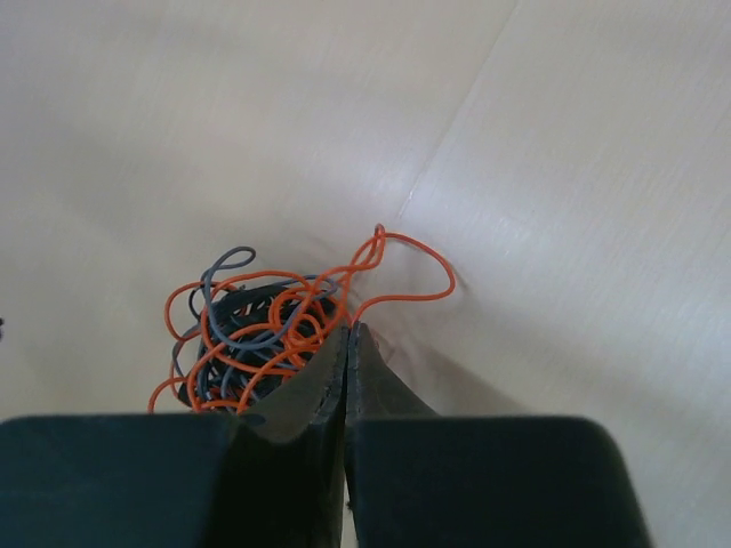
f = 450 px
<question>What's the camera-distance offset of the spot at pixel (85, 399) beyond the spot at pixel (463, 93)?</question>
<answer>8.4 cm.</answer>
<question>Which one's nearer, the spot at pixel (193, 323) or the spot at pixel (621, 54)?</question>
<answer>The spot at pixel (621, 54).</answer>
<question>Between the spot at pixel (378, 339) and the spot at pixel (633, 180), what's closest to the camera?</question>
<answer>The spot at pixel (633, 180).</answer>
